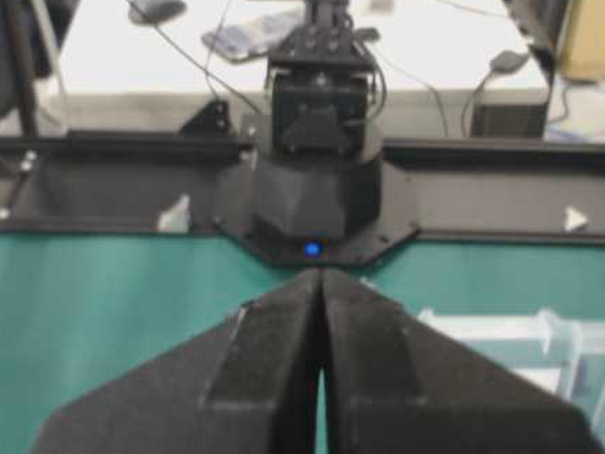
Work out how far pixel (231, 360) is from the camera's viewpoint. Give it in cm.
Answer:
Around 10.7 cm.
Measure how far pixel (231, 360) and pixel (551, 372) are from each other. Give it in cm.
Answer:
My estimate is 45.1 cm.
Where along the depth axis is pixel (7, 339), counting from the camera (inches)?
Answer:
Looks like 28.3 in.
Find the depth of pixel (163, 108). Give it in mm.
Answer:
That's 1107 mm.
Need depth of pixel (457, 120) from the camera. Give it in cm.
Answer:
It's about 110.0 cm away.
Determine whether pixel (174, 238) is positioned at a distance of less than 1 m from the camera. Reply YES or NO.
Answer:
YES.
